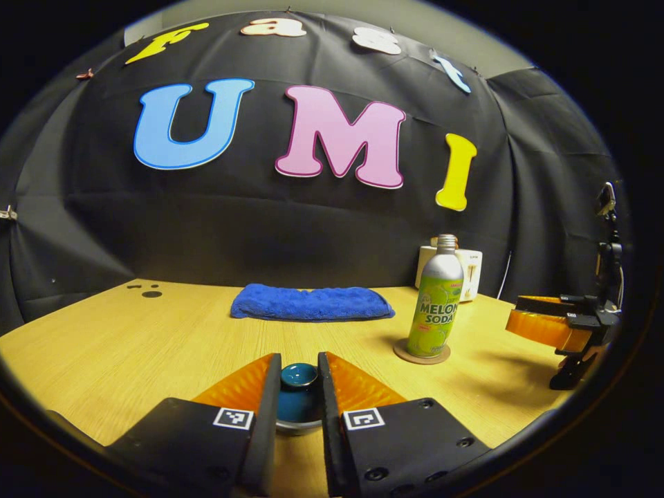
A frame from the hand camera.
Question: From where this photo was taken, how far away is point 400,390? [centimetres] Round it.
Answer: about 18 cm

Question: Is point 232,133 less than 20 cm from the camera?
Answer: no

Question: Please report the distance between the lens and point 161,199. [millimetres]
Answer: about 416 mm

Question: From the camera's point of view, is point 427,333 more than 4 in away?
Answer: yes

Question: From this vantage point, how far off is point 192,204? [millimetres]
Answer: about 445 mm

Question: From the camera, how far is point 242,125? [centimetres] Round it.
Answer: about 44 cm

